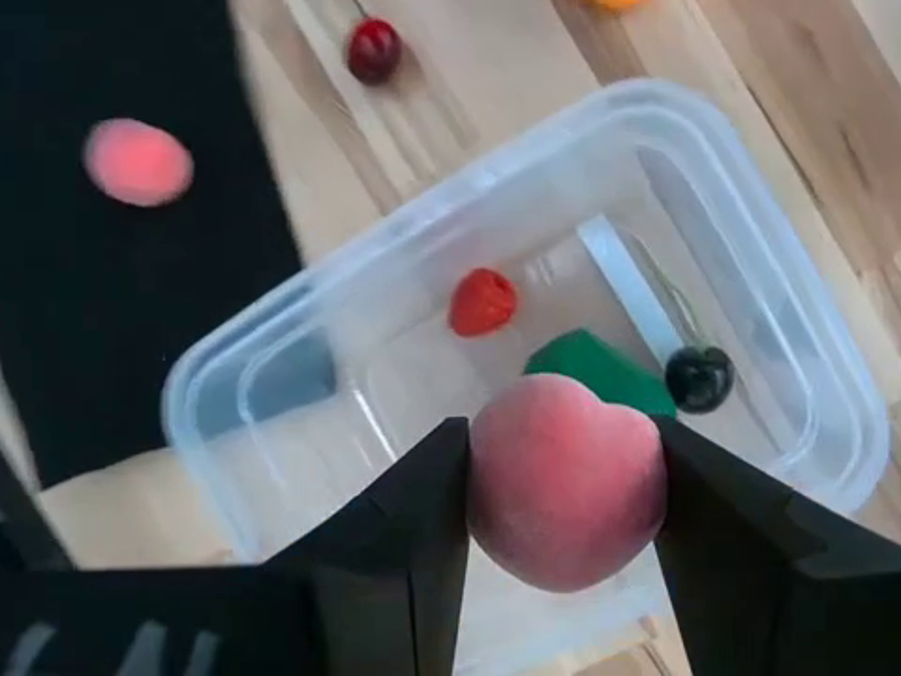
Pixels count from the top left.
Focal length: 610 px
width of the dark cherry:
2.3 cm
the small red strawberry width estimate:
2.9 cm
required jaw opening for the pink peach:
2.9 cm
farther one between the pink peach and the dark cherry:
the dark cherry
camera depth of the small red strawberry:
22.2 cm
